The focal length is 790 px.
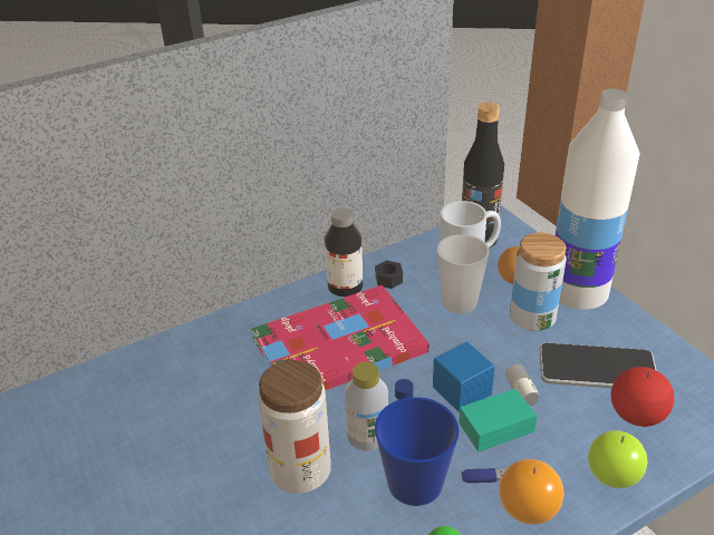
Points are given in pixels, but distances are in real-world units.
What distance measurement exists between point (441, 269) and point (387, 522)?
367 mm

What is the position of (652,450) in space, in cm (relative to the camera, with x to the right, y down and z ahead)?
(34.5, 21.5, 92.7)

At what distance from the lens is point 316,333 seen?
1.078 metres

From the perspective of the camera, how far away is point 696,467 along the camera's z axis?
2.975 ft

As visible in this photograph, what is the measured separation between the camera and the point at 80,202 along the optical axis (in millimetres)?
1134

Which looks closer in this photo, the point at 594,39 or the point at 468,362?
the point at 468,362

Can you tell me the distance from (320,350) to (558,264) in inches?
13.00

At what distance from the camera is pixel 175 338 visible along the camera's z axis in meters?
1.103

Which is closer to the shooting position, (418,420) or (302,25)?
(418,420)

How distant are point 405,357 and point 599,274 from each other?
0.960 ft

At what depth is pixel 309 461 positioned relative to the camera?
0.859m

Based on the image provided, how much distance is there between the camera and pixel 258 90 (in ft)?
3.895

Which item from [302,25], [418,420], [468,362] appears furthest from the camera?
[302,25]

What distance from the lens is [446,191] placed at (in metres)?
2.852

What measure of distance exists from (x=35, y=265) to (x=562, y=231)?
75.1cm

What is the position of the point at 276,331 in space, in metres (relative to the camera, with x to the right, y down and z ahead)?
(-0.111, 0.088, 1.084)

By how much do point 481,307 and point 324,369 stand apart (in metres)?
0.259

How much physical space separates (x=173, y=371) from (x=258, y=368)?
113 millimetres

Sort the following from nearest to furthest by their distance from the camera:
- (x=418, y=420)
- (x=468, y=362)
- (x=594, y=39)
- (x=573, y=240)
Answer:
(x=418, y=420)
(x=468, y=362)
(x=573, y=240)
(x=594, y=39)

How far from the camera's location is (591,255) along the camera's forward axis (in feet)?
3.500

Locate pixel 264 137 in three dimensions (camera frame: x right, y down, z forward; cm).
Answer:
(-14.4, -20.3, 123.7)

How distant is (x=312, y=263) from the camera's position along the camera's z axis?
143.3cm

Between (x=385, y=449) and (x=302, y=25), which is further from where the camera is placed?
(x=302, y=25)
